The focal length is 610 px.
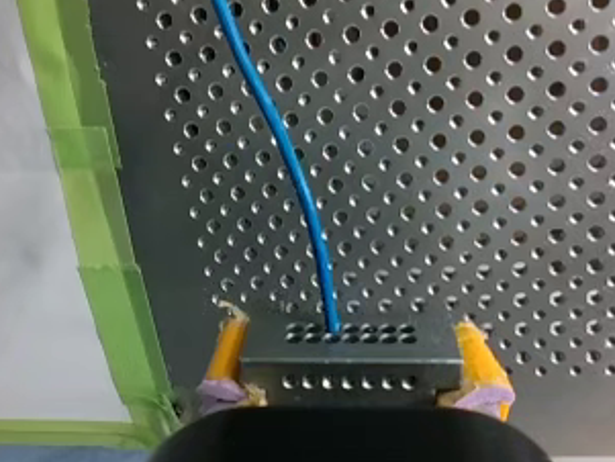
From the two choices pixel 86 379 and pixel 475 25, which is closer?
pixel 475 25

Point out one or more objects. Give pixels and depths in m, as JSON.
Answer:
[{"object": "connector", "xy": [348, 346], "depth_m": 0.116}]

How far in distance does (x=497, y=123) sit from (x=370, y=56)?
0.075 m

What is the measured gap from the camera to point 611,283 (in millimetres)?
341

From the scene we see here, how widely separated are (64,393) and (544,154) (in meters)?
0.378

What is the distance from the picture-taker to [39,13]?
0.356 m

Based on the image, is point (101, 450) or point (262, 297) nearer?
point (262, 297)

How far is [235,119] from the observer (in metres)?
0.353

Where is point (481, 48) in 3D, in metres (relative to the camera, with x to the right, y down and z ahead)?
(0.087, -0.092, 0.309)

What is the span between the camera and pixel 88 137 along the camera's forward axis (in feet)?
1.240

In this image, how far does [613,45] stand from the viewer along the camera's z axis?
0.295 m

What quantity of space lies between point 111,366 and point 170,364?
0.046 metres

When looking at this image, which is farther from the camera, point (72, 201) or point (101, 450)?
point (101, 450)

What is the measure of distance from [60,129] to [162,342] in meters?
0.152

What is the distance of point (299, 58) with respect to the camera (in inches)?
13.20

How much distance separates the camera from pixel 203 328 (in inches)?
16.28

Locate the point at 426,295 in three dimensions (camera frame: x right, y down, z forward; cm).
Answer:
(7.2, 3.9, 36.7)

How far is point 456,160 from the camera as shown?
0.335 metres
